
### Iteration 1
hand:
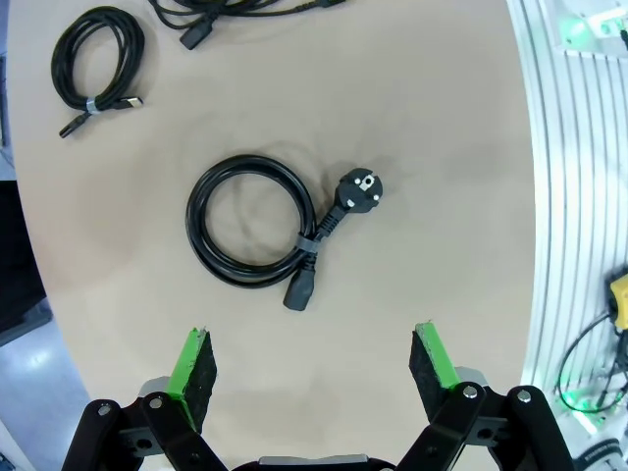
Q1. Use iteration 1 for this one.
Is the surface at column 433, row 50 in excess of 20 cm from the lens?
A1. Yes.

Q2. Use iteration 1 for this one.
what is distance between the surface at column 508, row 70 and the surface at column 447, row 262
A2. Roughly 19.7 cm in a straight line.


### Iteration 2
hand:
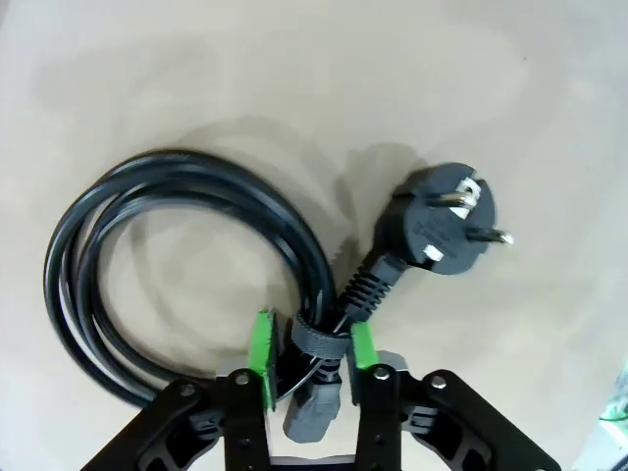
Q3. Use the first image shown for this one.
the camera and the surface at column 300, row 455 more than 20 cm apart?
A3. Yes.

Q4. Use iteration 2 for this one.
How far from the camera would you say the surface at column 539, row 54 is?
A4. Roughly 12.2 cm from the viewpoint.

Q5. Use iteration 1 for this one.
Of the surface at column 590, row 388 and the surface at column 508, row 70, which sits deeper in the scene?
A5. The surface at column 590, row 388 is more distant.

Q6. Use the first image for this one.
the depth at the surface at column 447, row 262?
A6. Its depth is about 32.7 cm.

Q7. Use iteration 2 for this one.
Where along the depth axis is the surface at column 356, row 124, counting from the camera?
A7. Its depth is about 13.1 cm.

